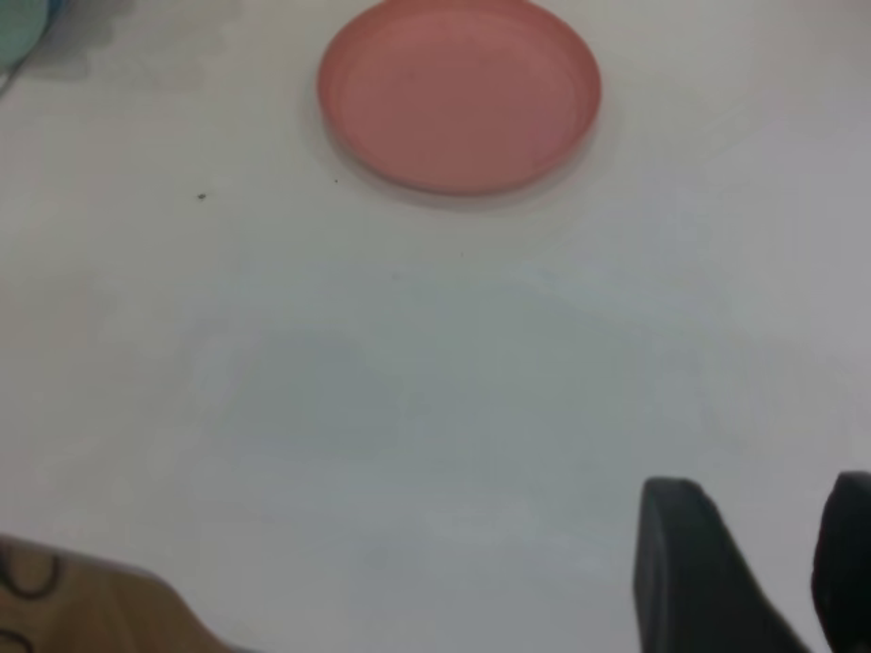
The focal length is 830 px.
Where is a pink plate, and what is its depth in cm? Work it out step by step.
Position in the image: (457, 95)
Endpoints: (319, 97), (599, 97)
Span in pixels = 599 - 319 = 280 px
Actual span: about 19.9 cm
Depth = focal length * actual span / span in pixels = 830 * 19.9 / 280 = 59.0 cm
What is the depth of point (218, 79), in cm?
61.8
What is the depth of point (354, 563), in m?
0.434
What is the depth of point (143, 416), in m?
0.477
